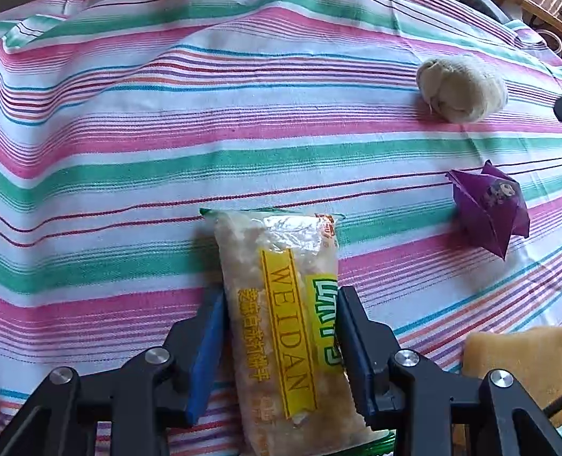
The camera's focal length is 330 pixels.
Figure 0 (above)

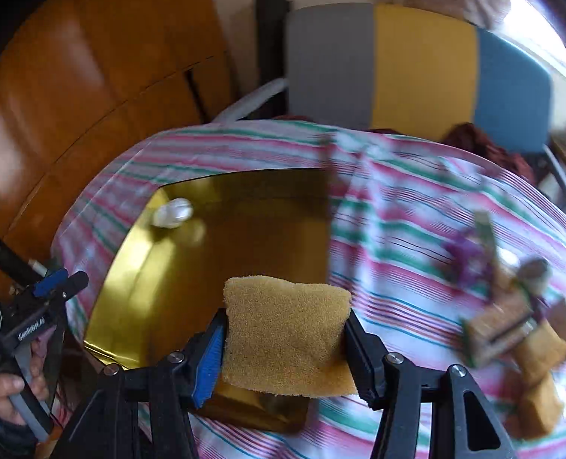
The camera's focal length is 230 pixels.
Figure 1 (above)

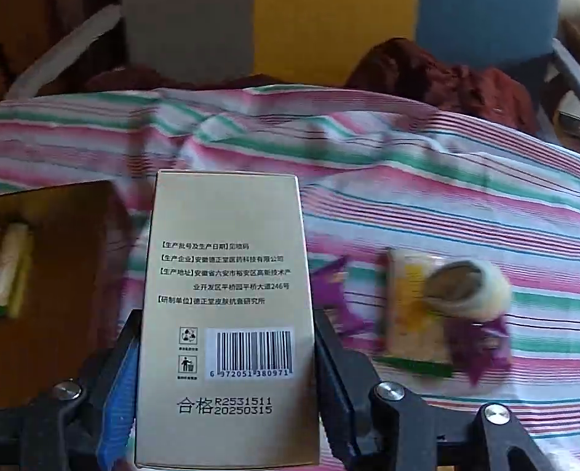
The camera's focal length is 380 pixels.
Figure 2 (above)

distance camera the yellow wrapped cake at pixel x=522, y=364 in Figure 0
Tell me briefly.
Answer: 11.1 cm, roughly.
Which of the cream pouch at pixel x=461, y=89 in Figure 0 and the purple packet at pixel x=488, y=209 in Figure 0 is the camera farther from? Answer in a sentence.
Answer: The cream pouch is farther.
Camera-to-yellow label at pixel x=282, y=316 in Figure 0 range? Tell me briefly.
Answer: 10.8 cm from the camera.
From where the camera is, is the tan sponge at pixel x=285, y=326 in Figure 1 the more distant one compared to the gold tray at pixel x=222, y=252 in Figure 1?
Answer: No.
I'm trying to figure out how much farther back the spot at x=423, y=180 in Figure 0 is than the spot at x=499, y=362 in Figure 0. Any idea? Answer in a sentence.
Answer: It's 6.4 cm deeper.
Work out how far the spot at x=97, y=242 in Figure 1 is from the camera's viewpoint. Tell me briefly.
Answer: 38.5 cm from the camera.
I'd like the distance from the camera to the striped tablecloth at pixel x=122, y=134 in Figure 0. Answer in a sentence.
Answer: The striped tablecloth at pixel x=122, y=134 in Figure 0 sits about 14.5 cm away.
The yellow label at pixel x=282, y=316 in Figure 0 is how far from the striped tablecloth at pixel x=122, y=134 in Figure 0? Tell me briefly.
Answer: About 11.6 cm.
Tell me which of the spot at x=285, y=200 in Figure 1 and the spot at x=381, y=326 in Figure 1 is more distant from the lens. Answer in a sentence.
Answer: The spot at x=285, y=200 in Figure 1 is further away.
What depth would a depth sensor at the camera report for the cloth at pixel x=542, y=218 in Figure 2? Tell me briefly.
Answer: 36.0 cm, roughly.
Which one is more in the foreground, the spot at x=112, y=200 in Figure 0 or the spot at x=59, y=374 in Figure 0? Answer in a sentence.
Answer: The closer one is the spot at x=59, y=374 in Figure 0.
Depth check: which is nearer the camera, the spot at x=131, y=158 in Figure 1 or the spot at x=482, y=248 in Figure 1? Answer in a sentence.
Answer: The spot at x=482, y=248 in Figure 1 is closer to the camera.
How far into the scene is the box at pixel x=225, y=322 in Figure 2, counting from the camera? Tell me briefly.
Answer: Around 10.4 cm.
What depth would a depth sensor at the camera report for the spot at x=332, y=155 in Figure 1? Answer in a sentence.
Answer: It's 37.5 cm away.
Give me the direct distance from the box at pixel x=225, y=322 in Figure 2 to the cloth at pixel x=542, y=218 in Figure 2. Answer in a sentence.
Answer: I'd say 40.3 cm.
